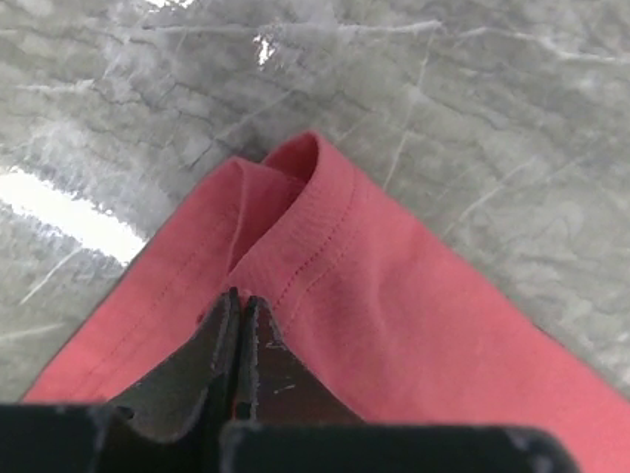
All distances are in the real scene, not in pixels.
The point at x=188, y=281 and the point at x=598, y=260 are fifteen centimetres apart.
Between the point at x=505, y=36 and the point at x=377, y=445, the one that comes first in depth is the point at x=377, y=445.
The depth at the point at x=315, y=300 is eighteen centimetres.
The point at x=188, y=281 lies at roughly nineteen centimetres from the camera.
Comparing the point at x=598, y=260 and the point at x=124, y=86, the smaller distance from the camera belongs to the point at x=124, y=86.
